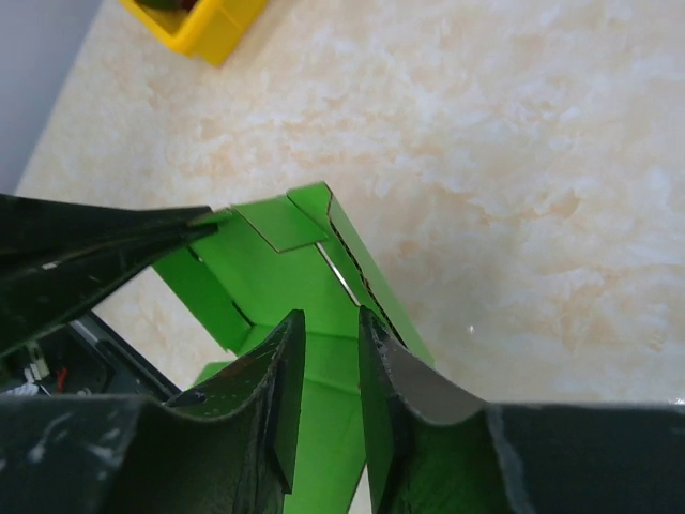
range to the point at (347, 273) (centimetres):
16
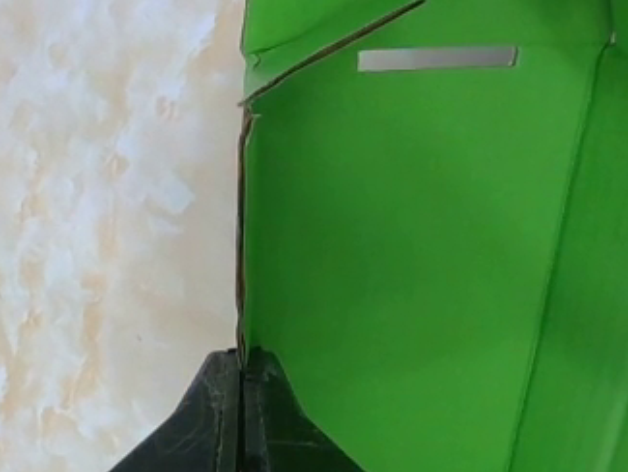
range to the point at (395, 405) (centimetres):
17
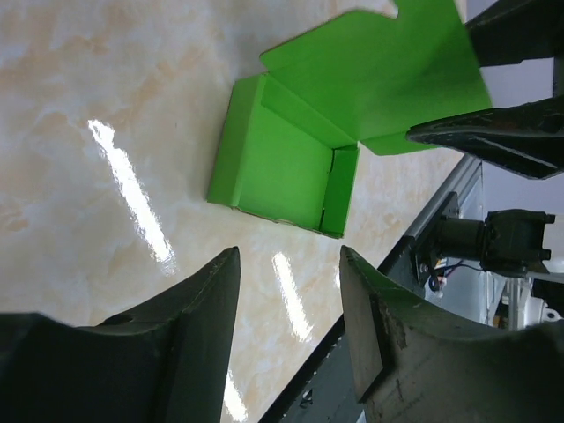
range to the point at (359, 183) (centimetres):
36
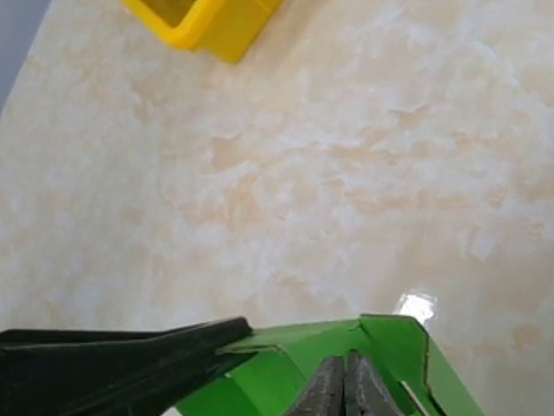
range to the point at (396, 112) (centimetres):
41
